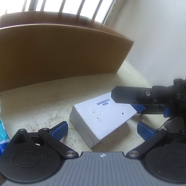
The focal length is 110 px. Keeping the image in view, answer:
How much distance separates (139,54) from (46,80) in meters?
0.616

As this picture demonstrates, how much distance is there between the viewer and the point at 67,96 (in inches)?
7.78

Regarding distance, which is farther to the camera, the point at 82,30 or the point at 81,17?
the point at 81,17

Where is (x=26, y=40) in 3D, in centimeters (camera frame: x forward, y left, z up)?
(12.8, 10.5, 8.2)

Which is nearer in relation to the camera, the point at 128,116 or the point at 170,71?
the point at 128,116

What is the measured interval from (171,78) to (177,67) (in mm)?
72

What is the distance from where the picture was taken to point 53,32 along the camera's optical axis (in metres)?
0.143

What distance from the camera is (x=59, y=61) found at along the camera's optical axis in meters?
0.195

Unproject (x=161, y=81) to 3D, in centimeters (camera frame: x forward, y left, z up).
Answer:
(50.8, -38.3, 7.2)

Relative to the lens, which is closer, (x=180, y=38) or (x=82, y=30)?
(x=82, y=30)

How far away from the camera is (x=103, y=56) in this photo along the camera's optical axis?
0.804 ft

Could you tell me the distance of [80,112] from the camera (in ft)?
0.452

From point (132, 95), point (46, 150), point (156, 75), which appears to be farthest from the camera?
point (156, 75)

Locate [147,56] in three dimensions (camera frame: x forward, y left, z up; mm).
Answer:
(575, -329, 232)

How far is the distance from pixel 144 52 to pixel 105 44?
0.495 metres

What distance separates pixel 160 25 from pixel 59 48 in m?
0.630

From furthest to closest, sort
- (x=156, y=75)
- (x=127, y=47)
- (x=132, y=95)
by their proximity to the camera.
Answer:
(x=156, y=75)
(x=127, y=47)
(x=132, y=95)

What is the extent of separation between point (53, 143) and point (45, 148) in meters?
0.011

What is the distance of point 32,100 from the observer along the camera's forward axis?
0.547 feet

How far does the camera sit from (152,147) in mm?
63

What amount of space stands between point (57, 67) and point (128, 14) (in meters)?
0.785

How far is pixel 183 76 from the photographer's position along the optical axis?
15.52 inches

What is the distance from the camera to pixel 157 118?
0.234 m
